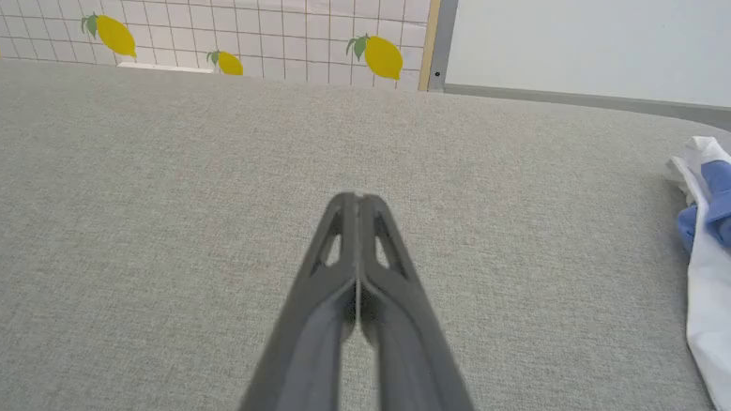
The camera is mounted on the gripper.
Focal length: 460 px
How far is the spot at 636,357 from me, looking through this camera?
1: 42 cm
2: 24 cm
2
From the camera, how far is the spot at 601,184?
1: 35 cm
2: 18 cm
1
How far away from the viewer does the spot at 46,169 sit?
1: 49 cm
2: 77 cm
3: 31 cm
3
Please give distance of the spot at 171,62 from the spot at 636,357.
1: 232 cm
2: 154 cm
3: 102 cm
4: 351 cm
3
Compute the depth of the spot at 84,77 in camera coordinates.
1: 64 cm
2: 44 cm
2
